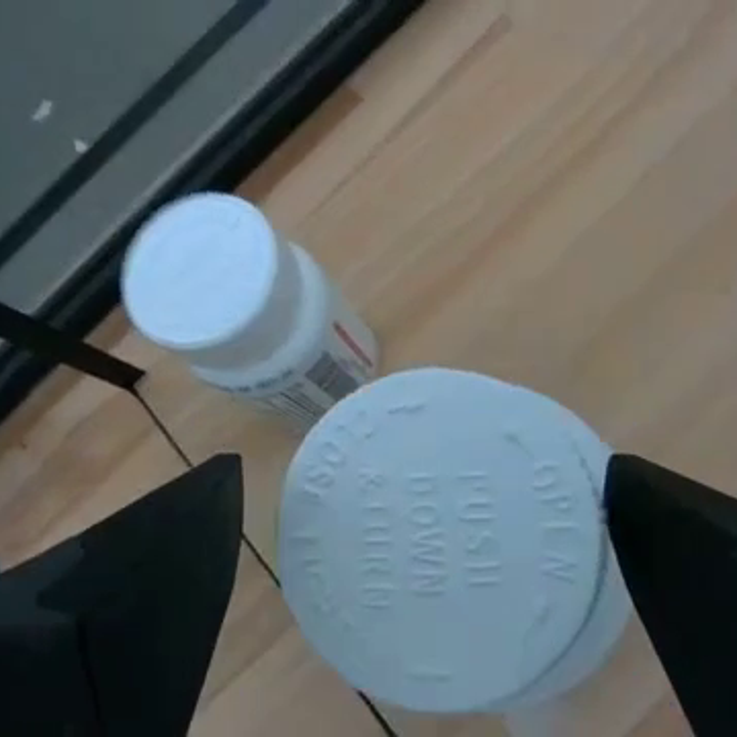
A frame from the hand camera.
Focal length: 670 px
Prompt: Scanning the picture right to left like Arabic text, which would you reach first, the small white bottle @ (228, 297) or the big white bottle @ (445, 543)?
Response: the big white bottle

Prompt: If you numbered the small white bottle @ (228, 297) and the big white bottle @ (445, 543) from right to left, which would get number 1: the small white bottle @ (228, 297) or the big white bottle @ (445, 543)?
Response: the big white bottle

